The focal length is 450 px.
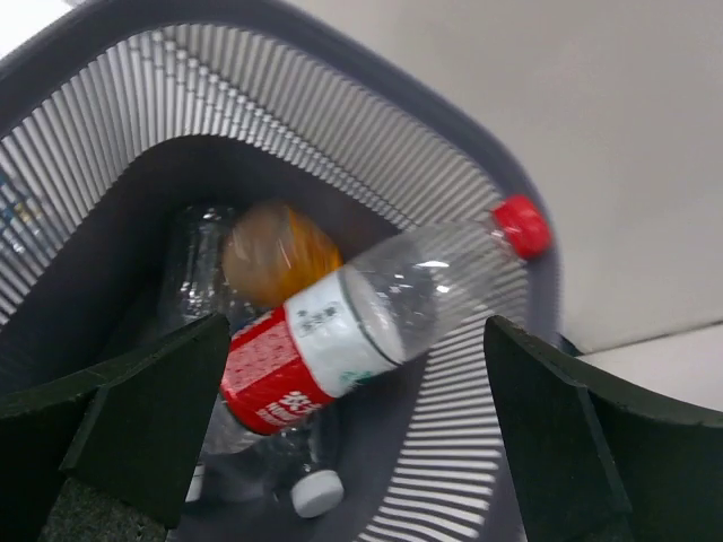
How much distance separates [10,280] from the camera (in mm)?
198

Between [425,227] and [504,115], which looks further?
[504,115]

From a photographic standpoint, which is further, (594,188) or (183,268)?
(594,188)

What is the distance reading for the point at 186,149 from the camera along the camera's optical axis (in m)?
0.28

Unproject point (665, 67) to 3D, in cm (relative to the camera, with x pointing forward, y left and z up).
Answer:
(33.2, -22.3, 15.2)

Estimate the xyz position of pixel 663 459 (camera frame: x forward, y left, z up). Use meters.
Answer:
(0.057, -0.038, -0.025)

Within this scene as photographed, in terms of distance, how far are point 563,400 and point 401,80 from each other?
19.4 cm

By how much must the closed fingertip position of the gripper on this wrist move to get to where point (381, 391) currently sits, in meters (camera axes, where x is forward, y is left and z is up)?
(0.167, -0.013, -0.069)

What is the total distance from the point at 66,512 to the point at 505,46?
16.19 inches

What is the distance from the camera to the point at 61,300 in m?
0.25

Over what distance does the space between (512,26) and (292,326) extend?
11.92 inches

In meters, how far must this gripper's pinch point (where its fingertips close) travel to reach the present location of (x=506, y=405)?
0.05

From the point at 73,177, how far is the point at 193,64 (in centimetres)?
8.2

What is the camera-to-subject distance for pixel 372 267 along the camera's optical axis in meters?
0.24

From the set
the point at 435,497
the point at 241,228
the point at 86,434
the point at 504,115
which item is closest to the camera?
the point at 86,434

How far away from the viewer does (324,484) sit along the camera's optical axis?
276mm

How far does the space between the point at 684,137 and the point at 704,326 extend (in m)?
0.25

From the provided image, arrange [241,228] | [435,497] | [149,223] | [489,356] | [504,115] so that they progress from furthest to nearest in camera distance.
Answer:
[504,115], [241,228], [149,223], [435,497], [489,356]

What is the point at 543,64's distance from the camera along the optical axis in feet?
1.22

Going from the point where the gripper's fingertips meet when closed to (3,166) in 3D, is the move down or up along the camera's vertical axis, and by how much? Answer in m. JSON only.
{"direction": "up", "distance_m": 0.058}

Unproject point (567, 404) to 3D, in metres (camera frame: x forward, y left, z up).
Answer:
(0.085, -0.038, -0.026)

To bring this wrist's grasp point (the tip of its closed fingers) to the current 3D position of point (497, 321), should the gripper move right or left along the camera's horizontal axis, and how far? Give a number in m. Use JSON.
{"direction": "right", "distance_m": 0.045}

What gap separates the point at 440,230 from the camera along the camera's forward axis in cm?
24.3

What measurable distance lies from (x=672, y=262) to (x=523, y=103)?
9.22 inches

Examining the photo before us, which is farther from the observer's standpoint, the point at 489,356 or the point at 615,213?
the point at 615,213

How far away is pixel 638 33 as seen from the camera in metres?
0.32

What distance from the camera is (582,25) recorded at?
336mm
